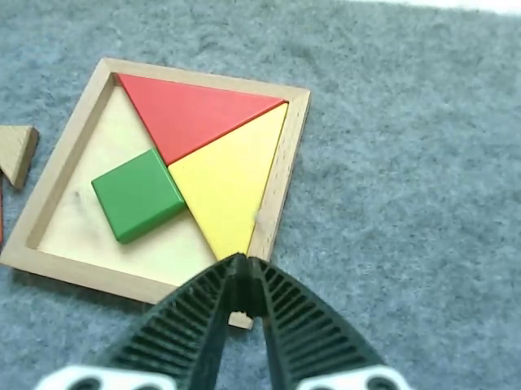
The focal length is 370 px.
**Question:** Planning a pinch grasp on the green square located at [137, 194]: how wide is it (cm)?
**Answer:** ~3.4 centimeters

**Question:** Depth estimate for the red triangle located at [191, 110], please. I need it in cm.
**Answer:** ~18.8 centimeters

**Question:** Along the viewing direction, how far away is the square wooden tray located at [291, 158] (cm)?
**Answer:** ~17.4 centimeters

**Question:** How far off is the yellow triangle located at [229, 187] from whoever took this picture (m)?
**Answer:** ~0.170 meters

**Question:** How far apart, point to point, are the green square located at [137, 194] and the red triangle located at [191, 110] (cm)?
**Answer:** ~5.1 centimeters

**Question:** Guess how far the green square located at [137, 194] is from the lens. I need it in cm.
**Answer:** ~17.1 centimeters

